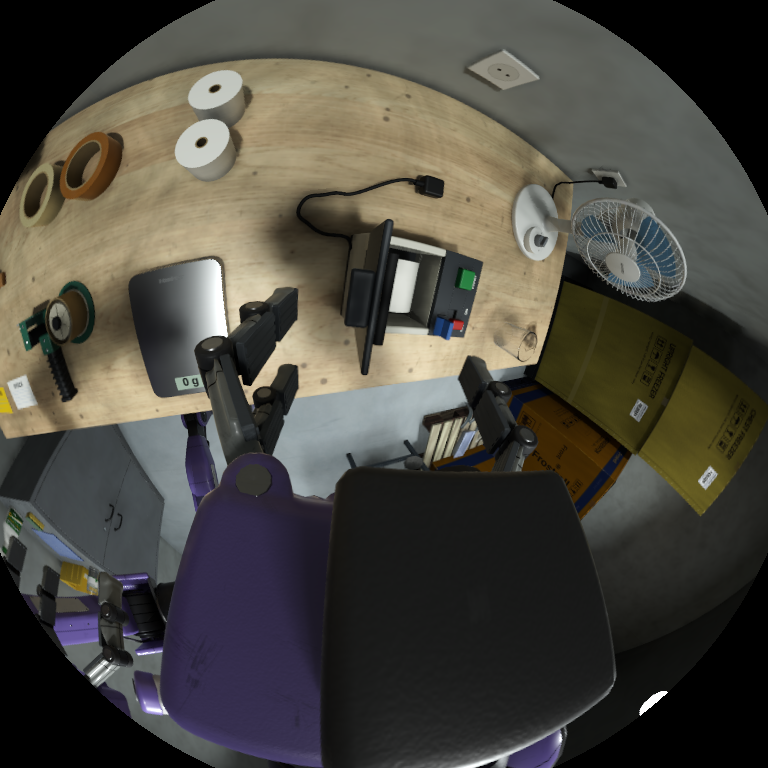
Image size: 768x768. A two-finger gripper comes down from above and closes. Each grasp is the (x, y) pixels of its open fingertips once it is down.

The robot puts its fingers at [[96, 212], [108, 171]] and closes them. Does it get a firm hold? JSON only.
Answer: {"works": false, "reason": "finger_hits_object"}

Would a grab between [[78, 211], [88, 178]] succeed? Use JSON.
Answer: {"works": true}

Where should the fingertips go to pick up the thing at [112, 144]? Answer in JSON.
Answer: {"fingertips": [[76, 214], [87, 174]]}

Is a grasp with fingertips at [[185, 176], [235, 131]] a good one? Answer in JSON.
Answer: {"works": true}

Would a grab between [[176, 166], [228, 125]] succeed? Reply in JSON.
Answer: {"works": true}

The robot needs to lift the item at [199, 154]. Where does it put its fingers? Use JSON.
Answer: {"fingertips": [[179, 171], [235, 131]]}

